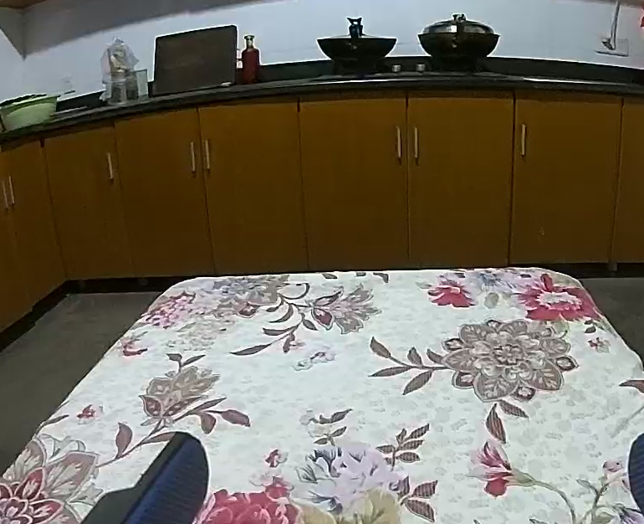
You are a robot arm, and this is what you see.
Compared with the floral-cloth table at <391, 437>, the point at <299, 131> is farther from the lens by 143.1 cm.
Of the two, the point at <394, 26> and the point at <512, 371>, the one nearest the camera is the point at <512, 371>.
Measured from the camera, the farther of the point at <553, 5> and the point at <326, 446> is the point at <553, 5>.
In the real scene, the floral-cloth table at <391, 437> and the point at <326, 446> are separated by 4.9 cm, point to point.
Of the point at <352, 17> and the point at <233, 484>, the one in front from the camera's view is the point at <233, 484>.
